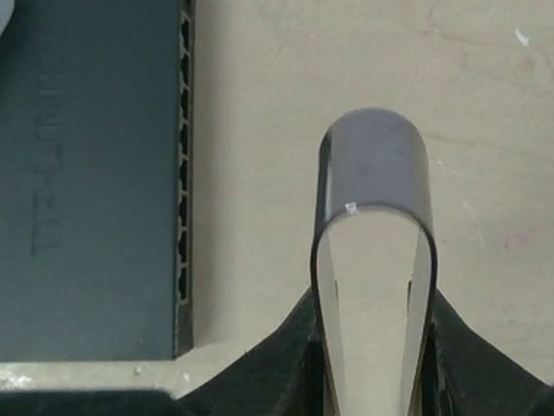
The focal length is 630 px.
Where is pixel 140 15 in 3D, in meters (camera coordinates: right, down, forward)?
(-0.052, -0.076, 0.257)

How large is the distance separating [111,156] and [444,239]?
13.7cm

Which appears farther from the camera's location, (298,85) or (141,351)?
(298,85)

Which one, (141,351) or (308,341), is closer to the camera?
(308,341)

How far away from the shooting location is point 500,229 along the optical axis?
0.257 metres

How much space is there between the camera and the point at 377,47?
0.880 ft

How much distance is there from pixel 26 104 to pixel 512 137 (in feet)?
0.643

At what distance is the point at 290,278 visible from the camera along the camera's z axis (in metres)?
0.269

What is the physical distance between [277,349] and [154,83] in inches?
7.01

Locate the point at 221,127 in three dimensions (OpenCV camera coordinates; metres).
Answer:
(-0.022, -0.034, 0.276)

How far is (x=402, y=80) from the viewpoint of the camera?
266mm

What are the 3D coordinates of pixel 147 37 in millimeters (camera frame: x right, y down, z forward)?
(-49, -67, 256)

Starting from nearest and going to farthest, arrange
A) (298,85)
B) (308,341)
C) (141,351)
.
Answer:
(308,341), (141,351), (298,85)

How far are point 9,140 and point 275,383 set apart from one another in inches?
8.31

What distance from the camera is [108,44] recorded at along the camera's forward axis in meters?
0.259

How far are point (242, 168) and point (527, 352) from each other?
0.470 feet

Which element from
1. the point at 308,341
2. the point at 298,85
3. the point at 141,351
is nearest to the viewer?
the point at 308,341

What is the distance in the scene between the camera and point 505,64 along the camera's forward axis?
0.852ft

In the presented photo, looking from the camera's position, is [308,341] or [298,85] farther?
[298,85]

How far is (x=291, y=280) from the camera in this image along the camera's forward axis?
0.881 feet

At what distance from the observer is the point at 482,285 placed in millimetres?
257

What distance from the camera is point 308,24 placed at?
27.3 centimetres

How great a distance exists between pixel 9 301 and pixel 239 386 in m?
0.200
